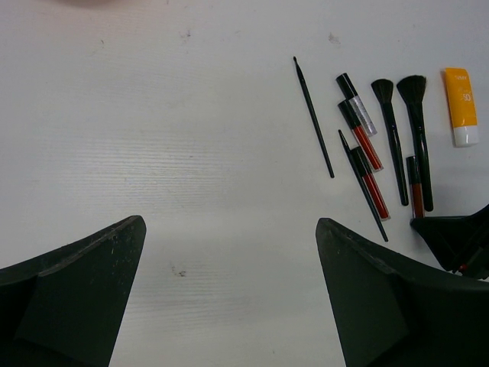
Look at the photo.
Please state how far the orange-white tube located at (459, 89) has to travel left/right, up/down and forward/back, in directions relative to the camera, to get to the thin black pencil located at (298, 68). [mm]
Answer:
left: 241 millimetres, up: 11 millimetres, back: 47 millimetres
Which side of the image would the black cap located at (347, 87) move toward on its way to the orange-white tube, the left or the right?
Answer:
right
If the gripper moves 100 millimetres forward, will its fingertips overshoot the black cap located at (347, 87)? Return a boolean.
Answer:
false
